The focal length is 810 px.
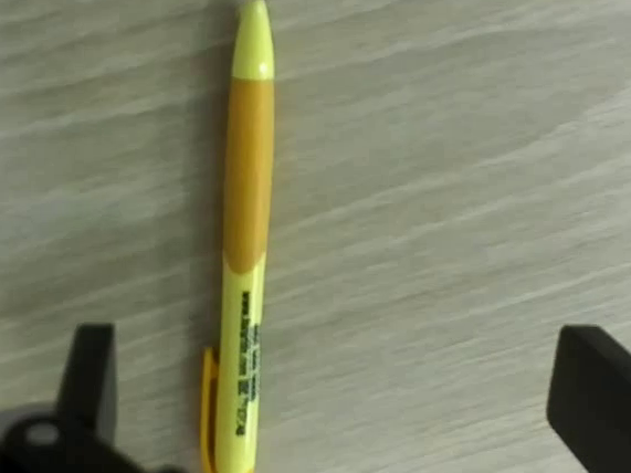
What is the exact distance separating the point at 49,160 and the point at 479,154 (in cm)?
9.9

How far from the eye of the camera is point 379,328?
0.212m

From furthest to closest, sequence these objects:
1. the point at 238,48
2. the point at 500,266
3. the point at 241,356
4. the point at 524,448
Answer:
the point at 524,448 > the point at 500,266 > the point at 241,356 > the point at 238,48

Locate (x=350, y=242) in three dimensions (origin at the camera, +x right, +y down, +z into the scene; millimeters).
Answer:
(8, 2, 200)

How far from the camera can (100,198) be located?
17.9cm

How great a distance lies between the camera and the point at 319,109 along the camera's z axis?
18.5cm

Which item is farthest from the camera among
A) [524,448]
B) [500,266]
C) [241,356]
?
[524,448]

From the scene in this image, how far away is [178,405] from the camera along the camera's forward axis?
206 mm

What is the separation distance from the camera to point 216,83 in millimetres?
176

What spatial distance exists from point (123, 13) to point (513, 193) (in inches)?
4.00

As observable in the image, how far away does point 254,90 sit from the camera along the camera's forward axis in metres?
0.171

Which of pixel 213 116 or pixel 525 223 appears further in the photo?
pixel 525 223

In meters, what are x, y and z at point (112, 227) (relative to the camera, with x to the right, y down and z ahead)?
(-0.047, -0.002, 0.183)

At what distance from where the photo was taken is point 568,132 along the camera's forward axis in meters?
0.203

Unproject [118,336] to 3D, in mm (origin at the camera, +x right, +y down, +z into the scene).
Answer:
(-48, 25, 194)

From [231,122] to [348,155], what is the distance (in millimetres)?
30

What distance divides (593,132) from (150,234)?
0.106 metres

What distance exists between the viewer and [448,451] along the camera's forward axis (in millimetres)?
233

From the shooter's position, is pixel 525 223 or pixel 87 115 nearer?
pixel 87 115

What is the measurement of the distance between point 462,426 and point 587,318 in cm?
4.3

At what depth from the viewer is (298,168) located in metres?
0.189

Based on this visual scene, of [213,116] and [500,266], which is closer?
[213,116]

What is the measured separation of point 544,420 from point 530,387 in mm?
12
